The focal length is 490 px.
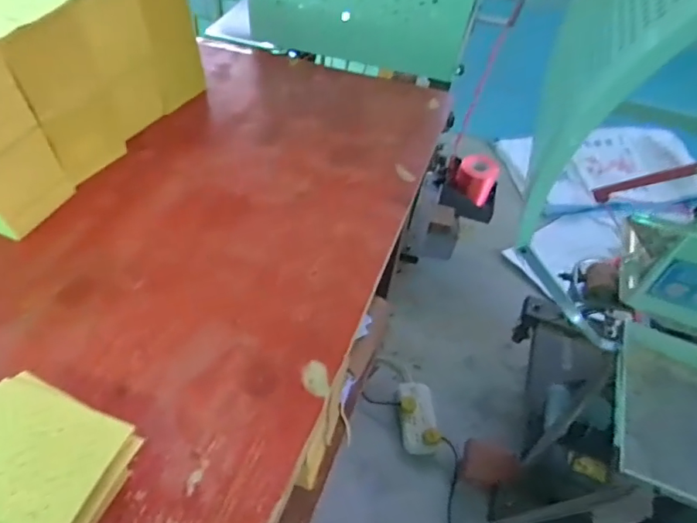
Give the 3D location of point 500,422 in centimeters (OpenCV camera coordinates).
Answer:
(45.7, 49.1, 155.1)

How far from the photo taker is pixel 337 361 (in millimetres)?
577

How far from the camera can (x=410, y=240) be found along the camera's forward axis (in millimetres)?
1553

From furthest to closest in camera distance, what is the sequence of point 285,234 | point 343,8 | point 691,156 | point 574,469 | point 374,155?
point 691,156 > point 574,469 > point 343,8 > point 374,155 > point 285,234

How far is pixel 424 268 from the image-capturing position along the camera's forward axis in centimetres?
173.6

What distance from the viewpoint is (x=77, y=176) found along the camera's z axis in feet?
2.318

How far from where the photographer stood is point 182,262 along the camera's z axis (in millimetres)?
651

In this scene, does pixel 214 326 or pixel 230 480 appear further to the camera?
pixel 214 326

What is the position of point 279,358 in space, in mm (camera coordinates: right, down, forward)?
(-83, 115, 573)

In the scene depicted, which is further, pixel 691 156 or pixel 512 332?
pixel 691 156

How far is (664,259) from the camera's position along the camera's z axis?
103.8 cm

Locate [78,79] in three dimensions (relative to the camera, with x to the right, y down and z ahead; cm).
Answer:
(-38.5, -26.0, 66.1)

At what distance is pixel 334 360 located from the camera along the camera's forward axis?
0.577 metres

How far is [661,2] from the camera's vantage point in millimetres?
546

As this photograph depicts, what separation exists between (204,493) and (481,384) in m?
1.374

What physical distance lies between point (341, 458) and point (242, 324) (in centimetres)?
86.3

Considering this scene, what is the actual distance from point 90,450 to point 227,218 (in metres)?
0.370

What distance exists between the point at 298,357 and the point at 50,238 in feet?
1.289

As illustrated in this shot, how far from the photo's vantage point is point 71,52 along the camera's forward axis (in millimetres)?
635

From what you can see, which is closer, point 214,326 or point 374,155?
point 214,326

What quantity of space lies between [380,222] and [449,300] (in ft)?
3.502

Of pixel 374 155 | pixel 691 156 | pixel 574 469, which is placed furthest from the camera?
pixel 691 156

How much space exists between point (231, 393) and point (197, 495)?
108 millimetres
